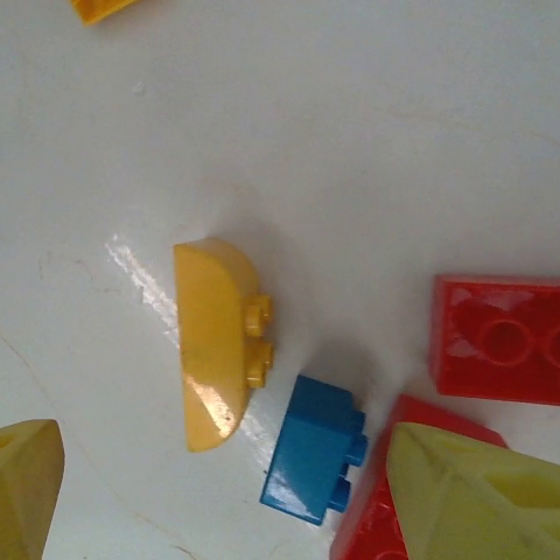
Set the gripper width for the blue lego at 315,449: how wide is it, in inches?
1
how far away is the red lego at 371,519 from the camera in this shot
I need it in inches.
5
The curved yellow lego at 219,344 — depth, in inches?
5
